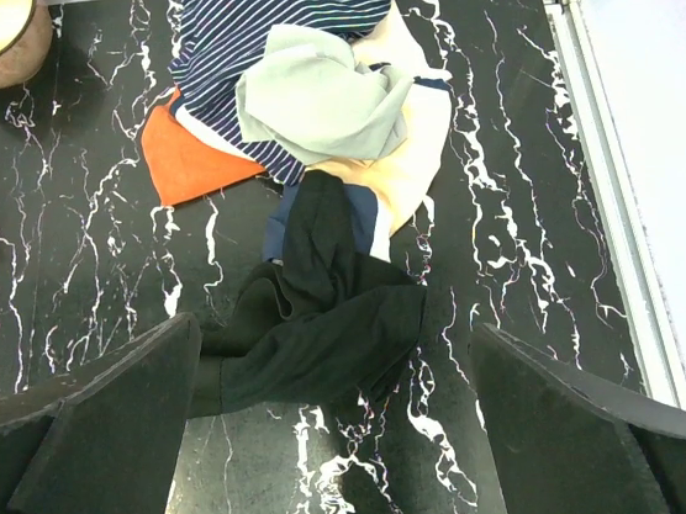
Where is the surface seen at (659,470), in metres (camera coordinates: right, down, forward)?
(0.041, 0.027, 0.061)

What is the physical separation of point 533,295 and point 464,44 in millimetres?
259

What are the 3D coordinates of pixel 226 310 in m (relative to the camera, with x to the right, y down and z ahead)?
(-0.101, 0.046, 0.415)

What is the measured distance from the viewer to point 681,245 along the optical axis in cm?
39.7

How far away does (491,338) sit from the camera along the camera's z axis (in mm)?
127

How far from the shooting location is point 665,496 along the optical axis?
6.0 cm

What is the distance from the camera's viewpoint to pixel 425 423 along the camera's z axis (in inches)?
15.08

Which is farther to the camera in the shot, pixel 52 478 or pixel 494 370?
pixel 494 370

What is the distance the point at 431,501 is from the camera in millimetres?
366

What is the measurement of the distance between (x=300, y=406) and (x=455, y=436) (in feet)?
0.415

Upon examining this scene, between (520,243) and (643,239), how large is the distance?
0.350 feet

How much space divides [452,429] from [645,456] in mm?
339

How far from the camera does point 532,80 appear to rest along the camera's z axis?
0.473 metres

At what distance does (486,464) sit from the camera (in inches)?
14.68

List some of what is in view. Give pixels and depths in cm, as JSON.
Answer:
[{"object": "underwear", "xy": [318, 100], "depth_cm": 37.4}, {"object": "striped garment", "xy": [249, 33], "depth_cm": 40.8}]

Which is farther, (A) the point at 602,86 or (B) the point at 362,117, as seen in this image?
(A) the point at 602,86

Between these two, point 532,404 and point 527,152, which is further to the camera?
point 527,152

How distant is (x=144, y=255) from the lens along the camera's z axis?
432mm
